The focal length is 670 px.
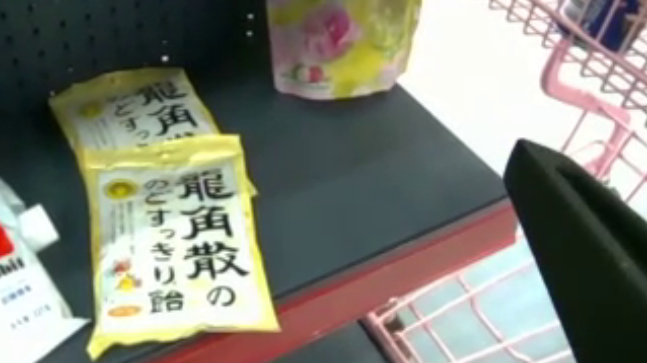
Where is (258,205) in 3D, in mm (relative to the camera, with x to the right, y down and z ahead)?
(-55, 21, 551)

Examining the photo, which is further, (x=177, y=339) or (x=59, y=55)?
(x=59, y=55)

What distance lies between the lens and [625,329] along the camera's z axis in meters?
0.10

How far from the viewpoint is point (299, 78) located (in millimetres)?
638

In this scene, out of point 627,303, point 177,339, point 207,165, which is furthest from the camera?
point 207,165

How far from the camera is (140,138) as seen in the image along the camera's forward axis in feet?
1.83

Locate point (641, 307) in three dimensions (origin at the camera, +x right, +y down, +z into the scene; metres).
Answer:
(0.041, 0.017, 0.097)

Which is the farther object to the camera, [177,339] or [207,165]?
[207,165]

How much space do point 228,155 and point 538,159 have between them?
0.45 metres

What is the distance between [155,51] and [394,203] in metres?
0.27

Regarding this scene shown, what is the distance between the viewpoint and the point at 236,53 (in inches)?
26.84

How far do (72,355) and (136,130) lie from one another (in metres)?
0.21

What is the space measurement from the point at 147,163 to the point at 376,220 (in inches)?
7.66

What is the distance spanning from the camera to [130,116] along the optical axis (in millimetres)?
575

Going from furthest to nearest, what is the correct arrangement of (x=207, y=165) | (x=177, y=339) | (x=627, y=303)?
(x=207, y=165)
(x=177, y=339)
(x=627, y=303)

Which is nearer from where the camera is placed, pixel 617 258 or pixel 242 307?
pixel 617 258

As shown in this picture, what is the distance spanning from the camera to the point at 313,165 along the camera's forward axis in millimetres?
594

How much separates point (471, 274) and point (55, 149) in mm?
812

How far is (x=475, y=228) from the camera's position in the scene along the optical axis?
0.58 m

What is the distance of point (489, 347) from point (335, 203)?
2.019 ft

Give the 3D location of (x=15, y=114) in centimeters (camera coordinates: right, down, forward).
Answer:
(-28.6, -6.3, 58.1)

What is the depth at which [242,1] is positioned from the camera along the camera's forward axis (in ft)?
2.15

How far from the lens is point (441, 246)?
564mm
